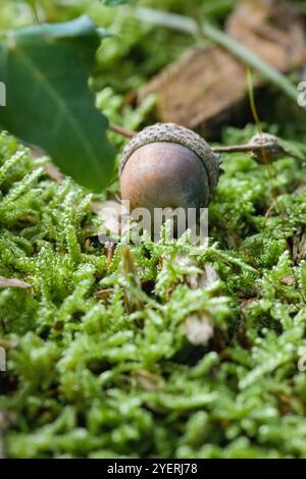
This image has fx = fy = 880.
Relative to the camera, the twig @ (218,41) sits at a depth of 21.1 centimeters.
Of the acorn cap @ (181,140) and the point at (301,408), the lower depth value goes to the point at (301,408).
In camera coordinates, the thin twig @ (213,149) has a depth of 16.5 centimeters.
